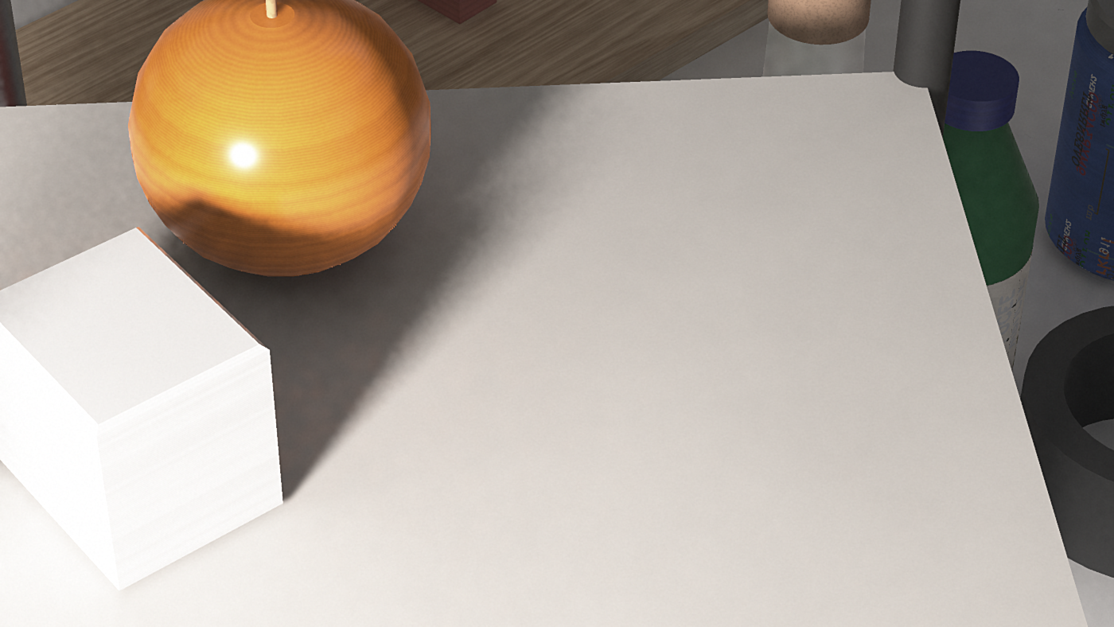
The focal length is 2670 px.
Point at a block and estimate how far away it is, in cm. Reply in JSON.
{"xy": [135, 406], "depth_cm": 53.8}
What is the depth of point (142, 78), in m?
0.617
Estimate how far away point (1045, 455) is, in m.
0.996
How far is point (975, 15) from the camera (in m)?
1.277
